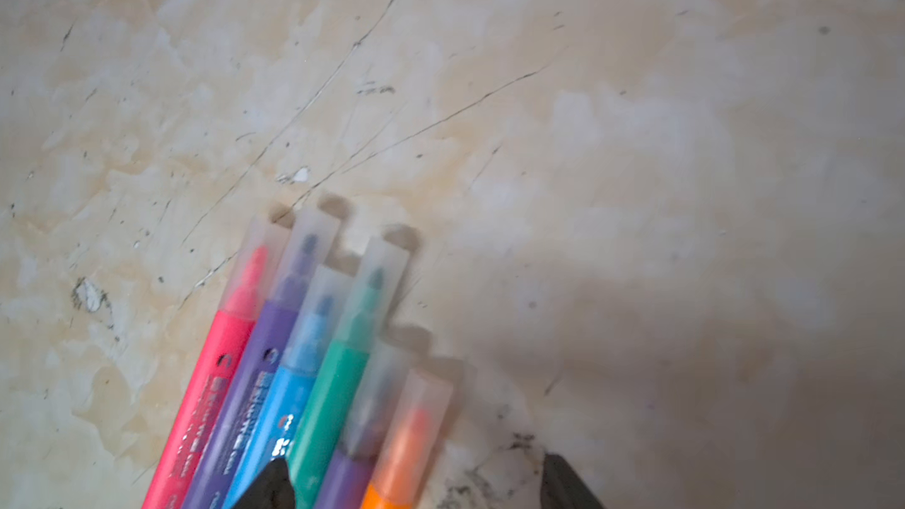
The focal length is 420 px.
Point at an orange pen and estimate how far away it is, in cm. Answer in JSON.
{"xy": [389, 501], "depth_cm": 13.3}
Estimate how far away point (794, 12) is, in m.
0.13
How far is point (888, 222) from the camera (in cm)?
11.7
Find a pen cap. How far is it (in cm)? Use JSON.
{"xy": [422, 403], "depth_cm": 14.1}
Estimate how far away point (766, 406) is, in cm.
11.8
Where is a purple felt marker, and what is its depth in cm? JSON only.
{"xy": [313, 233], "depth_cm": 16.0}
